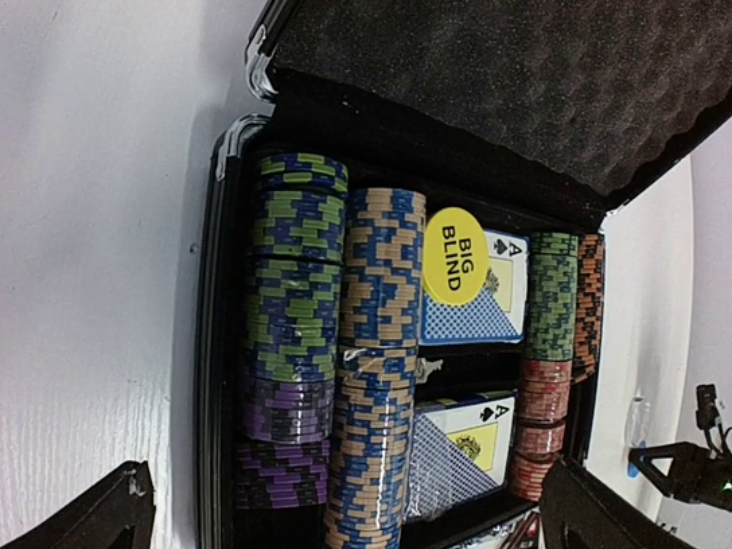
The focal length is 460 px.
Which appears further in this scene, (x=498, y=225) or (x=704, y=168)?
(x=704, y=168)

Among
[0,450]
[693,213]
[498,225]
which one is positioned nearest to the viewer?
[0,450]

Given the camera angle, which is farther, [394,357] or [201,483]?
[394,357]

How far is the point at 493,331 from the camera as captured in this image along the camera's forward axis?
0.836 feet

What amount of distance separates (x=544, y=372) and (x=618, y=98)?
6.82 inches

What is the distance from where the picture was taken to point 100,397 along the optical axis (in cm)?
16.0

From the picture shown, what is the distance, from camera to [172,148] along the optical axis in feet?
0.585

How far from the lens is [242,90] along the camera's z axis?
0.197 m

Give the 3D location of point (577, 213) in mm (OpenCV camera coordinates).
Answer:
(148, -42, 296)

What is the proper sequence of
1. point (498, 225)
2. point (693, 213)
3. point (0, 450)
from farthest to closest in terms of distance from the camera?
point (693, 213)
point (498, 225)
point (0, 450)

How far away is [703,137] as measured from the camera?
262 mm

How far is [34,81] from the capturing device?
0.140 metres

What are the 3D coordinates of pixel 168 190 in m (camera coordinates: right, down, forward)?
(-0.083, -0.035, 0.178)

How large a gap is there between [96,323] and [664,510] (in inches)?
34.62

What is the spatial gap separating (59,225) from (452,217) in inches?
7.08

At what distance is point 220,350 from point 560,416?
22.1cm

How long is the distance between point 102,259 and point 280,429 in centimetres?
9.7

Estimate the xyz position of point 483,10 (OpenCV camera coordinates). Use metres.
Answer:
(0.049, -0.107, 0.162)

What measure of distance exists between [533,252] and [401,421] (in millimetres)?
150

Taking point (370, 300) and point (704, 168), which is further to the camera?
point (704, 168)

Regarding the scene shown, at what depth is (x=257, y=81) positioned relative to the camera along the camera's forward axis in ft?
0.507

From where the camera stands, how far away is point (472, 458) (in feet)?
0.819

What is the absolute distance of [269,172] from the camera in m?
0.166
